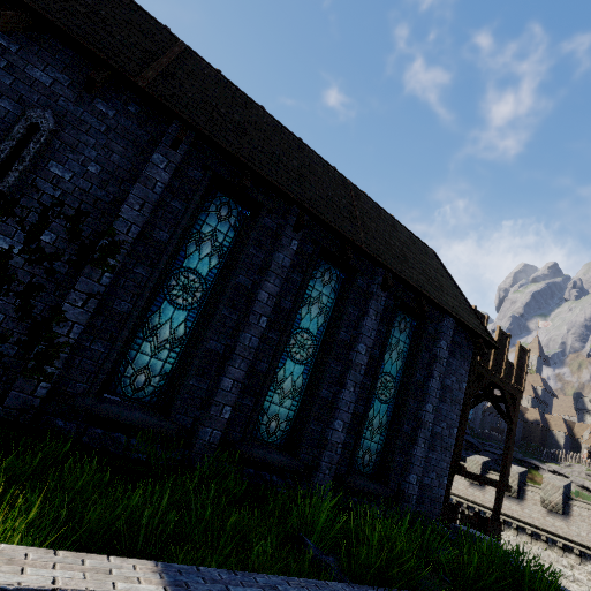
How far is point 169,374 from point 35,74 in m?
5.76

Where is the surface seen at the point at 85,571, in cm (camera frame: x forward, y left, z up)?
(266, 146, -194)

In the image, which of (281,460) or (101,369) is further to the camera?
(281,460)

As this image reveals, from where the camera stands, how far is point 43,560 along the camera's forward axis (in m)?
2.63

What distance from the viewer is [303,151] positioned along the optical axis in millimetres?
10889

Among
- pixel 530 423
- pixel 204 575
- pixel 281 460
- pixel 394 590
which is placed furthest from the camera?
pixel 530 423

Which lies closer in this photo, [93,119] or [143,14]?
[93,119]

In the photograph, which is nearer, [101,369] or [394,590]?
[394,590]

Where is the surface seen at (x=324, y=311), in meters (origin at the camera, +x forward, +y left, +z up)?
(9.34, -0.76, -0.41)

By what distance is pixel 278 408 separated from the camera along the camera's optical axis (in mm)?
8403

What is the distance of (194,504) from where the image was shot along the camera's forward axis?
5.73 m

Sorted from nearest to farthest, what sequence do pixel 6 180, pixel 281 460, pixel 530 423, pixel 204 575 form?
pixel 204 575 → pixel 6 180 → pixel 281 460 → pixel 530 423

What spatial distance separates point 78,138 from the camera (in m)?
6.86

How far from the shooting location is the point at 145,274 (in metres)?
7.01

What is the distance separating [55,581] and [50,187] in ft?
20.1

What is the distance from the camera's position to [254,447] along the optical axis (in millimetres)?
7714

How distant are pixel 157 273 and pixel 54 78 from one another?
3805 millimetres

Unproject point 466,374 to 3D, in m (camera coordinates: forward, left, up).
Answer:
(12.08, -5.76, -2.67)

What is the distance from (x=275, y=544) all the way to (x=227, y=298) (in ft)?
14.5

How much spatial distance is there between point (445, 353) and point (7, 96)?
37.9ft

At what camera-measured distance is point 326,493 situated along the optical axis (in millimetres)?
8310

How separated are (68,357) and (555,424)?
8402 centimetres

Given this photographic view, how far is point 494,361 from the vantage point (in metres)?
16.2
